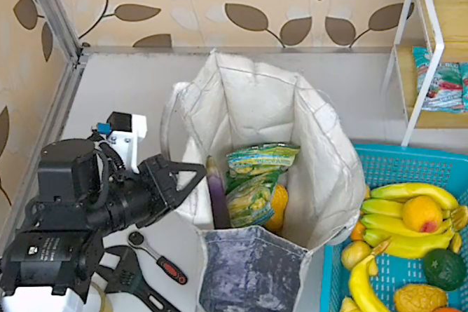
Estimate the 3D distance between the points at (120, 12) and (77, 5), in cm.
9.6
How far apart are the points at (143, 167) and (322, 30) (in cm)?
70.4
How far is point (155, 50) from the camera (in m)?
1.241
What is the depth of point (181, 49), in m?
1.252
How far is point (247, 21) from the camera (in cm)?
120.2
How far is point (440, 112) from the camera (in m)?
0.894
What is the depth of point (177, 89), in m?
0.769
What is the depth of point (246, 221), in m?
0.844
